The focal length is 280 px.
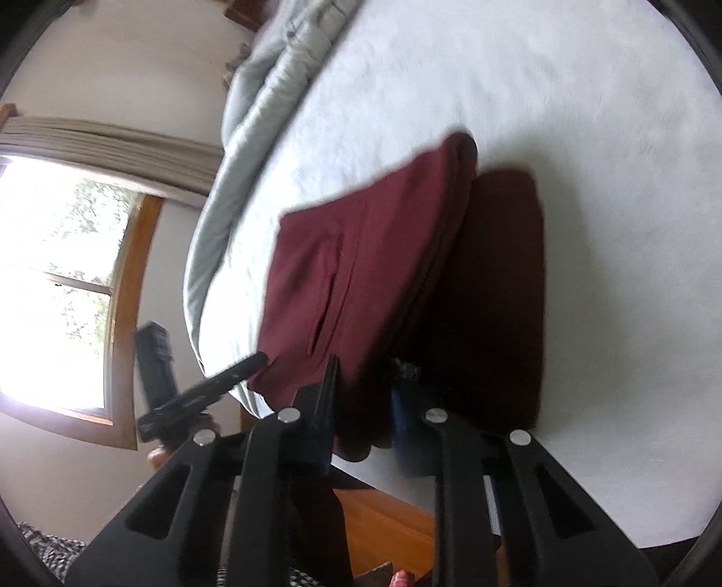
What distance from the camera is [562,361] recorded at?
132 mm

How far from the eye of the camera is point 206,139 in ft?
4.222

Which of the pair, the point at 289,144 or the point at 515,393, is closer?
the point at 515,393

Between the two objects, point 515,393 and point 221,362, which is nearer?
point 515,393

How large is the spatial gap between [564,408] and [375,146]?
13.88 inches

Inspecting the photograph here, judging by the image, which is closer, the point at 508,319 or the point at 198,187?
the point at 508,319

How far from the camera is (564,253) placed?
13.8 cm

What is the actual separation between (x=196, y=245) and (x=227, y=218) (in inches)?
5.33

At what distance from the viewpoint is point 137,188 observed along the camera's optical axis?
3.417 feet

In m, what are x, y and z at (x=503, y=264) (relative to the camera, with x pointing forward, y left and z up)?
(0.155, -0.085, 0.021)

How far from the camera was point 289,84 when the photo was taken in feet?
2.101

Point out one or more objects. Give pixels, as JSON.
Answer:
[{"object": "bright window", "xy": [54, 271]}, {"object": "pants", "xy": [361, 280]}, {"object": "bedspread", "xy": [587, 113]}]

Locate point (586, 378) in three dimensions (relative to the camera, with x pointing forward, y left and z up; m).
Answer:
(0.118, -0.130, -0.046)

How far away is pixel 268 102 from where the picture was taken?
2.150 feet

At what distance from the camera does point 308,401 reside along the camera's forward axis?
91 millimetres

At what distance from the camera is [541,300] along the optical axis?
143 millimetres

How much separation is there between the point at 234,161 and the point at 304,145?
327 mm

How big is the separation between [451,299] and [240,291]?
21.47 inches
